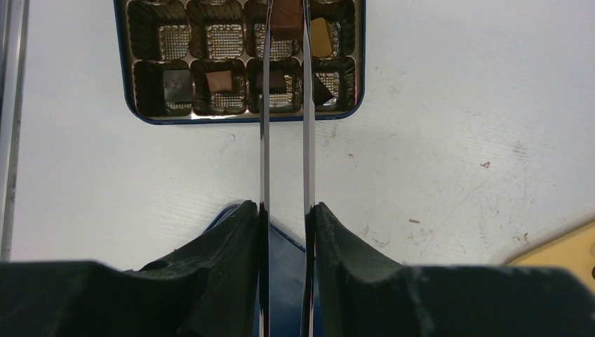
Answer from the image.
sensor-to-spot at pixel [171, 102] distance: 10.5 inches
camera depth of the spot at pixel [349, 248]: 3.4 inches
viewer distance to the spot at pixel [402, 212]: 12.3 inches
